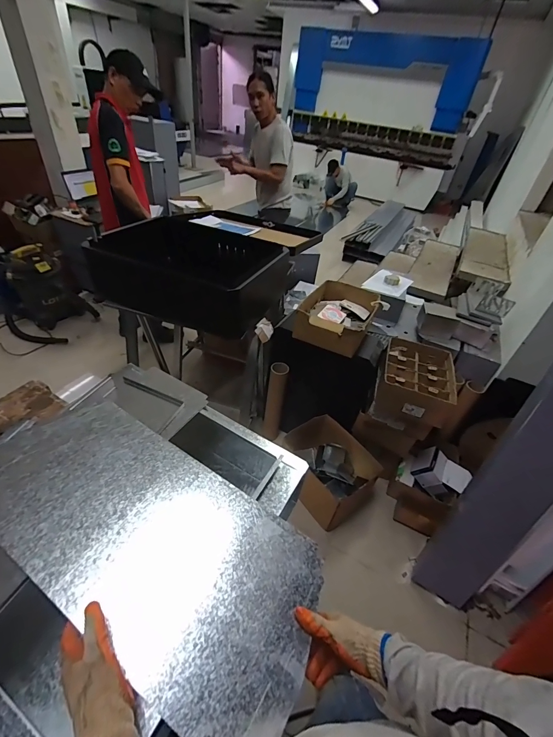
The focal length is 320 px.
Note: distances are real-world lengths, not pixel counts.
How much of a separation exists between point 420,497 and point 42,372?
2491 millimetres

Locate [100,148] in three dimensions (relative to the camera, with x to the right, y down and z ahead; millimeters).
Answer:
(-869, -1088, 1587)

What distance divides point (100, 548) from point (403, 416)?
4.041 feet

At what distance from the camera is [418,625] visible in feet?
4.27

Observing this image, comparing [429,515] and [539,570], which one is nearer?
[539,570]

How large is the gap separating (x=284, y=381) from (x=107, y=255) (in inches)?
38.18

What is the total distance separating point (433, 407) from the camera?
4.396 ft

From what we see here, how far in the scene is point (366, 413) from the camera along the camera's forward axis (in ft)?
4.90

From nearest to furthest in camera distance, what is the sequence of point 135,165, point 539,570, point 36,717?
point 36,717 < point 539,570 < point 135,165

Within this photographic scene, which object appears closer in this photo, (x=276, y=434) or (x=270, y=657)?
(x=270, y=657)

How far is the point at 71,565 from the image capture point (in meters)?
0.54

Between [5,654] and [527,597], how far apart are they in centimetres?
173.7

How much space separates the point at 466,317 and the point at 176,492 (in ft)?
5.16

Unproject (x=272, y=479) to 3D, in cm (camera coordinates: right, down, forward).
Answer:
(-0.8, 25.8, 74.6)

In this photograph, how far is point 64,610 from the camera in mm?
500

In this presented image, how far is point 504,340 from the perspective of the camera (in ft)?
5.23

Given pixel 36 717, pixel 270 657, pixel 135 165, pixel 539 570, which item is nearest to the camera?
pixel 270 657

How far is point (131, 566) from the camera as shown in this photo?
0.56m

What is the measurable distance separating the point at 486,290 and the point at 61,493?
2.03 metres

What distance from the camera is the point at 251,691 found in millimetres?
482

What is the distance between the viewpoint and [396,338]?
5.328ft

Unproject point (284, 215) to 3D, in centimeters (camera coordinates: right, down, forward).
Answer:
(6.5, -124.7, 262.0)

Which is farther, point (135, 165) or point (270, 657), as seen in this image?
point (135, 165)
